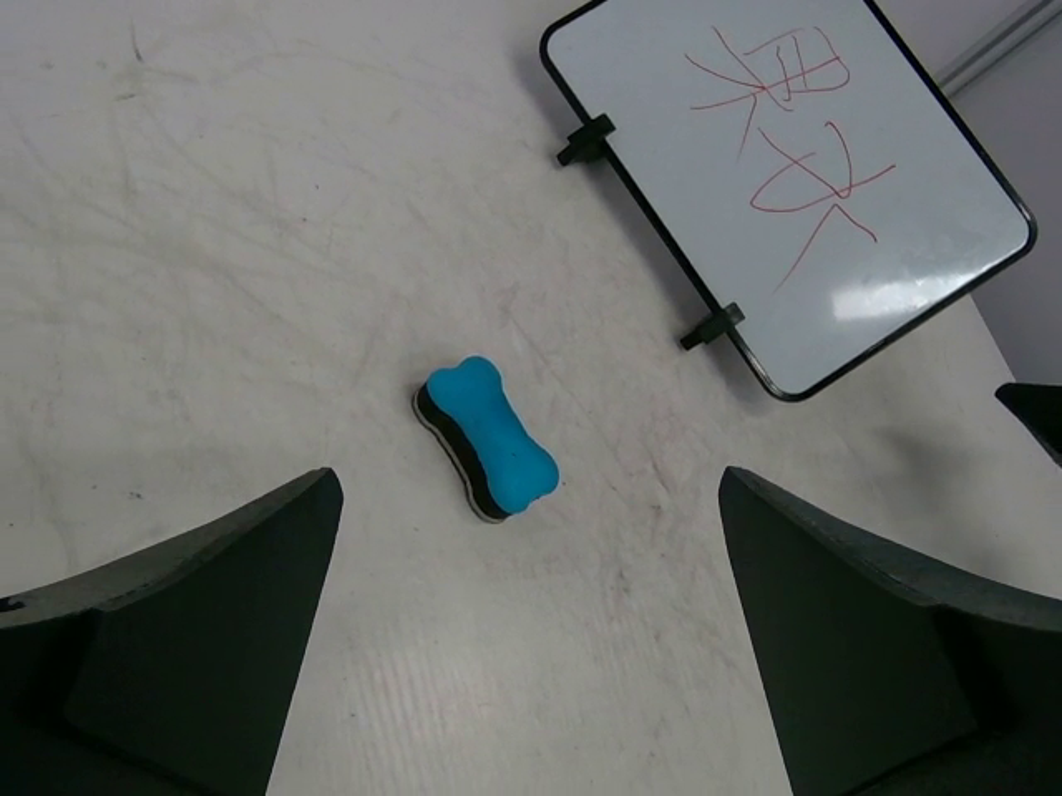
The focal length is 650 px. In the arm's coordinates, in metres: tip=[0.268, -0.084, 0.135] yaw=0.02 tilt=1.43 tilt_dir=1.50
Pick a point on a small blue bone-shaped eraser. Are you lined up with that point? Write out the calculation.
Small blue bone-shaped eraser: at (506, 471)
Spot straight below the gripper: (361, 598)
Error right in the image ≈ 0.051 m
Error up in the image ≈ 0.056 m
Image right, in the arm's axes = (cos(yaw), sin(yaw)) = (cos(0.02), sin(0.02)) = (1.000, 0.020)
Image up, in the arm's axes = (-sin(yaw), cos(yaw)) = (-0.020, 1.000)
Move = error right × image right + error up × image up = 0.051 × (1.000, 0.020) + 0.056 × (-0.020, 1.000) = (0.050, 0.057) m
New position = tip + move = (0.268, -0.084) + (0.050, 0.057) = (0.318, -0.027) m
Distance to move = √(0.050² + 0.057²) = 0.076 m
Lined up (within 0.02 m)? 0.076 ≥ 0.02, so no
